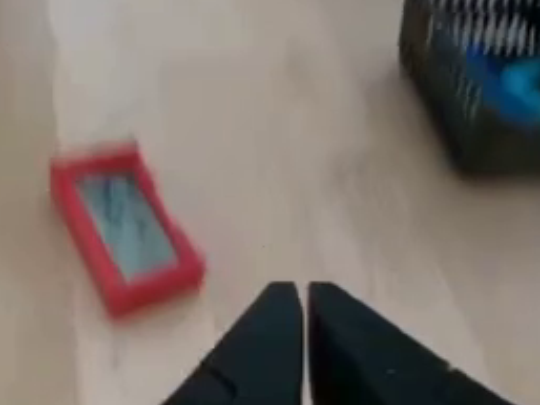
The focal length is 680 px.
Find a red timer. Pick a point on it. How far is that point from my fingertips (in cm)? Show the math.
Where the fingertips would meet: at (300, 306), depth ≈ 10.9 cm
Red timer: at (139, 254), depth ≈ 23.8 cm
Forward = object depth − fingertip depth = 23.8 − 10.9 = 12.9 cm
Right of the fingertips ≈ -4.4 cm
Down from the fingertips ≈ 0.4 cm
Distance = √(forward² + right² + down²) = √(12.9² + (-4.4)² + 0.4²) = 13.6 cm
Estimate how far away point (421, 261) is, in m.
0.266
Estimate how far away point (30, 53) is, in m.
0.303
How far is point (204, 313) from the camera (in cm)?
23.6
